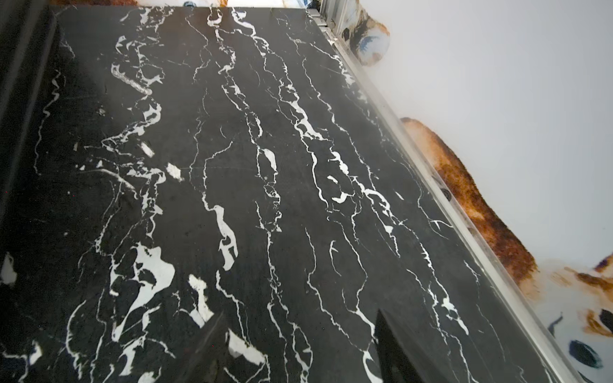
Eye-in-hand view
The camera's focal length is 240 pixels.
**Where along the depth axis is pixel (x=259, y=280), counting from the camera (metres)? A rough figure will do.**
0.17 m

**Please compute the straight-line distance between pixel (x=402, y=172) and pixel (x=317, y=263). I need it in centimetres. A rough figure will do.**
13 cm

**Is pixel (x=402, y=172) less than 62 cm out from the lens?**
yes

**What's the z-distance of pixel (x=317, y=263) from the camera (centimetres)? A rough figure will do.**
19 cm

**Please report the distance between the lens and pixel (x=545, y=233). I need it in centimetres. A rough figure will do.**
23 cm

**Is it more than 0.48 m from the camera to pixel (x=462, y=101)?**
no

